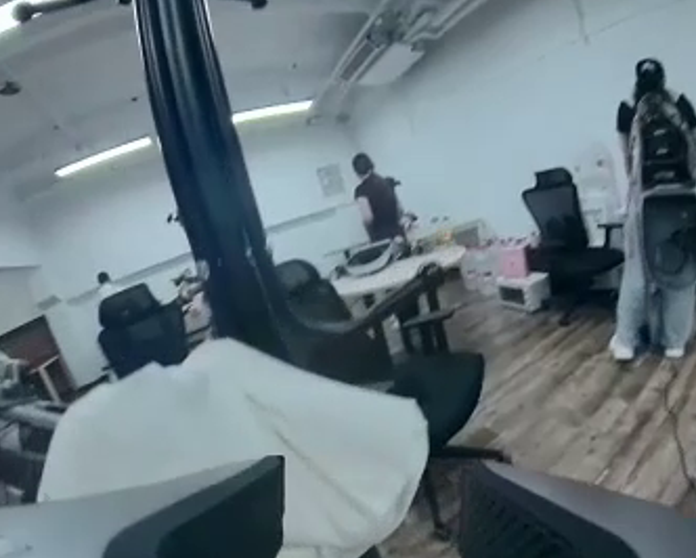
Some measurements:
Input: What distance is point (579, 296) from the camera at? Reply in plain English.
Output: From the lens, point (579, 296) is about 2.19 meters away.
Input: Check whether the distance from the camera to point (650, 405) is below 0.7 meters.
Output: no
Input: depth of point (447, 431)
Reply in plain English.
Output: Point (447, 431) has a depth from the camera of 0.83 meters.
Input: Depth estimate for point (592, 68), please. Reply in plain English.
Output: The camera is separated from point (592, 68) by 1.85 meters.
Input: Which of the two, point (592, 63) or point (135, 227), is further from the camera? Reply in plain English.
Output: From the camera's viewpoint, the farther of point (592, 63) and point (135, 227) is point (135, 227).
